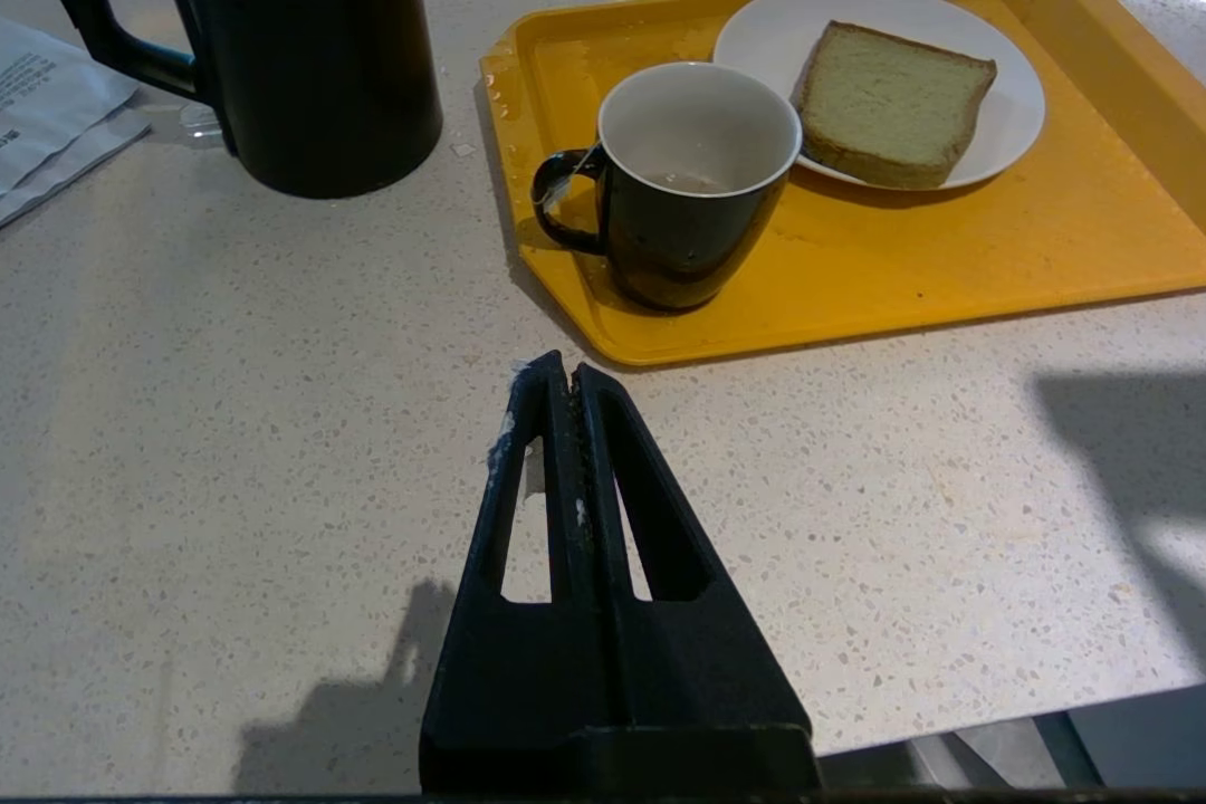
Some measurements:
width (the mug at pixel (686, 163)) - 92 mm
the mug at pixel (686, 163) depth estimate - 383 mm
distance between the mug at pixel (686, 163) and the bread at pixel (895, 91) - 174 mm
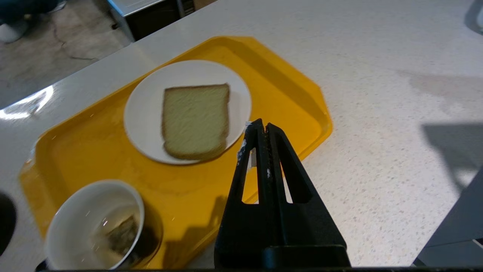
width (the bread) - 102 mm
the bread depth estimate - 370 mm
